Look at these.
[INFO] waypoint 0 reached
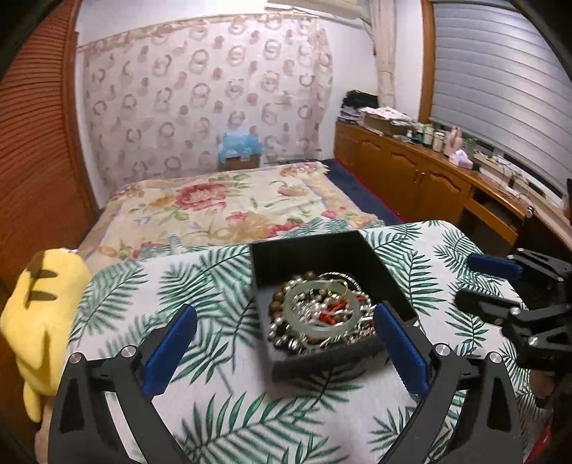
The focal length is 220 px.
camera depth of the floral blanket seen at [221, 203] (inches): 38.6
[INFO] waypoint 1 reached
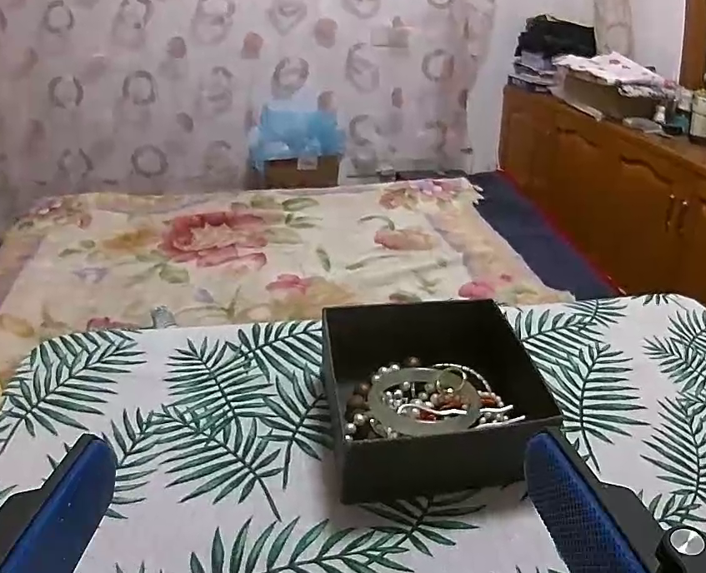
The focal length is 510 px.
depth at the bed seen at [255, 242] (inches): 47.4
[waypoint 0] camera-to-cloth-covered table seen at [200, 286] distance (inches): 9.6
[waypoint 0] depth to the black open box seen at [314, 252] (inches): 9.6
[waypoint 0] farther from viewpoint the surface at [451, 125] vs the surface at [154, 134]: surface at [154, 134]
